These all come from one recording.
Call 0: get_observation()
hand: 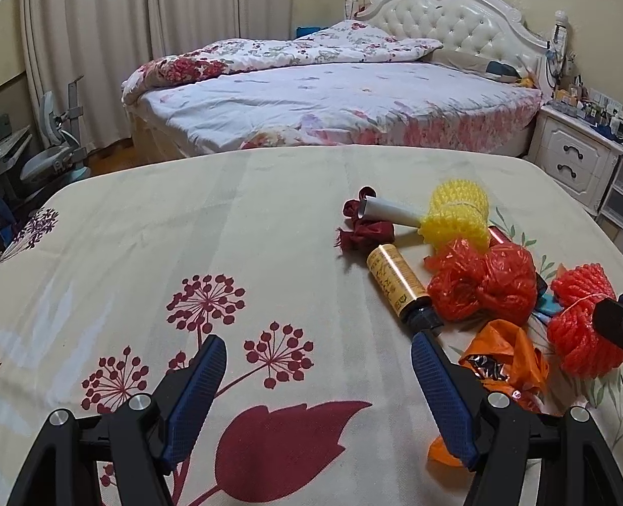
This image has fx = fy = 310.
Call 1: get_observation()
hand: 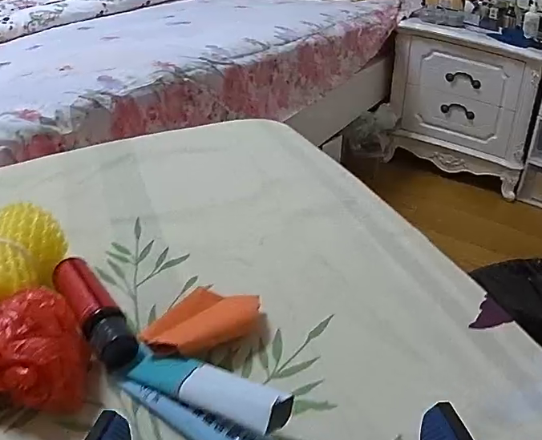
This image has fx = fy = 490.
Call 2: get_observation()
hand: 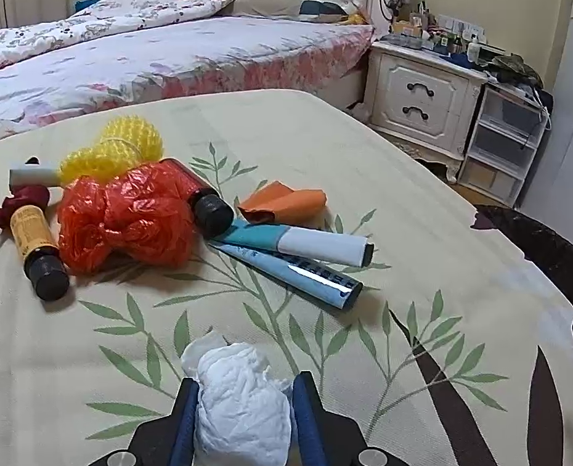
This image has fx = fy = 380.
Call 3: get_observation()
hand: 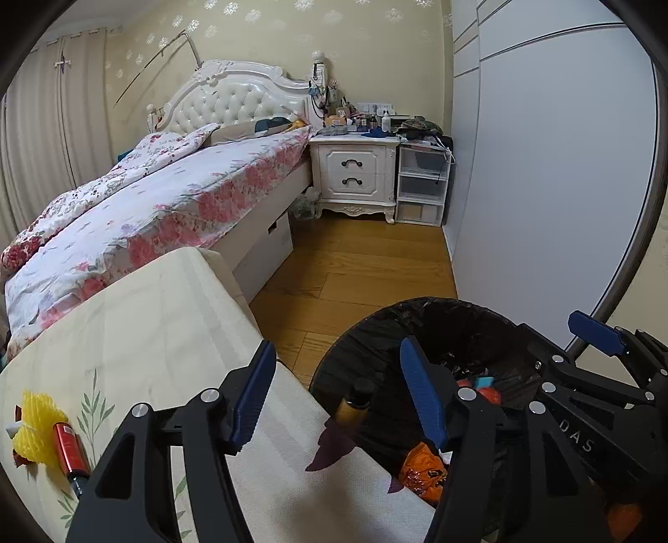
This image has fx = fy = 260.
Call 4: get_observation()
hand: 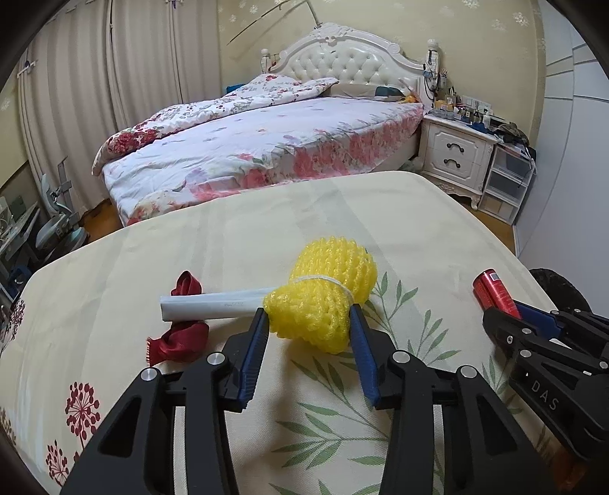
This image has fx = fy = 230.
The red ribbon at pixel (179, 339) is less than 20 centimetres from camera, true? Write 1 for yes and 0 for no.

1

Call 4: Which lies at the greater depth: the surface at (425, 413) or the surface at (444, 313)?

The surface at (444, 313).

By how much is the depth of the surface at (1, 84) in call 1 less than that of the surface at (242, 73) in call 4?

153.5 centimetres.

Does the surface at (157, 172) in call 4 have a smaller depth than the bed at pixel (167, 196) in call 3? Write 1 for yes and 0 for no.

1

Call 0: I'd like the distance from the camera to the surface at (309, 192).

30.7 centimetres.

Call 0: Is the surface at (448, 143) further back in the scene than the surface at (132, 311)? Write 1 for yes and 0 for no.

1

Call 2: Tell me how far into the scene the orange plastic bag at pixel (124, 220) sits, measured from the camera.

17.1 centimetres.

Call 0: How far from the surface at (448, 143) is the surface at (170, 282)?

79.9 centimetres.

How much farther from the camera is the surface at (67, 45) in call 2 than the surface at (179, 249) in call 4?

85.1 centimetres.

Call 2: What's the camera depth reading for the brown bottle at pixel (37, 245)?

16.8 centimetres.

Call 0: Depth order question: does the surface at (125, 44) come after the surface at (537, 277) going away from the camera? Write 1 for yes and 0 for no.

1

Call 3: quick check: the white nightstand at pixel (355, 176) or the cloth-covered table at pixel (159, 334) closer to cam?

The cloth-covered table.

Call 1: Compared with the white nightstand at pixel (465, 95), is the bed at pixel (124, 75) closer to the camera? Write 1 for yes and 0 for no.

1

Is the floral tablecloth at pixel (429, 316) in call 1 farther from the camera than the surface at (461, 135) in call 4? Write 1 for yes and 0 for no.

0

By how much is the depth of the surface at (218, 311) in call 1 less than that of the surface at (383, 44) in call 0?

141.4 centimetres.

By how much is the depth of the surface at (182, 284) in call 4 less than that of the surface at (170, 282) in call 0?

6.4 centimetres.

